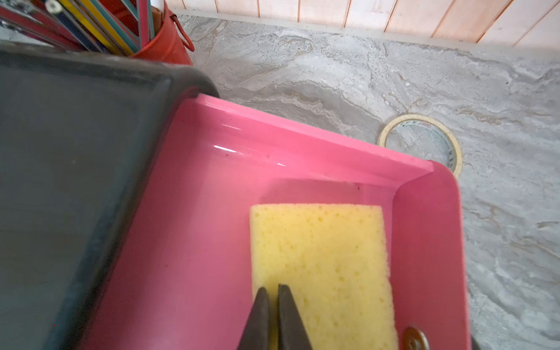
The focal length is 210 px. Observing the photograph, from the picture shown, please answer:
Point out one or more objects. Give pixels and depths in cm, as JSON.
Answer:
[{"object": "pale yellow sponge", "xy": [323, 260], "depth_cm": 9.5}, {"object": "tape roll", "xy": [422, 142], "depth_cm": 26.8}]

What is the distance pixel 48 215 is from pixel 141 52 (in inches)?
6.39

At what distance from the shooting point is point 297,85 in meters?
0.30

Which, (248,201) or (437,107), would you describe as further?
(437,107)

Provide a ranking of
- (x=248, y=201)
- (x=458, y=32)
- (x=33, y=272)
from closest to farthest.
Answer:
(x=33, y=272), (x=248, y=201), (x=458, y=32)

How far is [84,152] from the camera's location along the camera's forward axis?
0.08m

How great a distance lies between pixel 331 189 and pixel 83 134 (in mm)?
121

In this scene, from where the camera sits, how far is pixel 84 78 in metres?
0.09

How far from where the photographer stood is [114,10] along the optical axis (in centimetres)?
20.9

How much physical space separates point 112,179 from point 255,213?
0.186 feet

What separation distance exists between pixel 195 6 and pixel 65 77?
1.256 feet

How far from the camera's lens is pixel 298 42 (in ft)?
1.08

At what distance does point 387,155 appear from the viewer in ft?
0.36

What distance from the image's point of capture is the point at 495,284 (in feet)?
0.71

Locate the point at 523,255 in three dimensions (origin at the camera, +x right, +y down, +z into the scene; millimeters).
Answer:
(250, 77, 224)

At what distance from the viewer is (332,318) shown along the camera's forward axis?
0.09m

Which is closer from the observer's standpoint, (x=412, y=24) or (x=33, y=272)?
(x=33, y=272)

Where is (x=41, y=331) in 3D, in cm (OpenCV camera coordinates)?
(-7.1, 4.4, 6.1)
